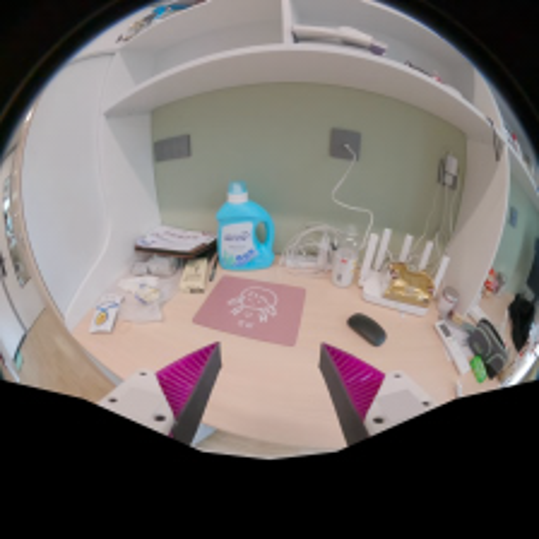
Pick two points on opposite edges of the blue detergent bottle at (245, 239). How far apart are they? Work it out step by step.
Physical span ~ 24.5 cm
Endpoints: (245, 188), (245, 268)
Span in the image = 268 - 188 = 80 px
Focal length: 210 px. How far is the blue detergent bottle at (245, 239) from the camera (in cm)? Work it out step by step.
Depth = focal length * physical span / span in the image = 210 * 24.5 / 80 = 64.3 cm
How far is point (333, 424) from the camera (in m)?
0.285
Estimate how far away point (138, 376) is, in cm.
8.7
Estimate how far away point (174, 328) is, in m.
0.472
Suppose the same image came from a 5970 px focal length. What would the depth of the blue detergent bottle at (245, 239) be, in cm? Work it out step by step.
Depth = focal length * physical span / span in the image = 5970 * 24.5 / 80 = 1828.3 cm
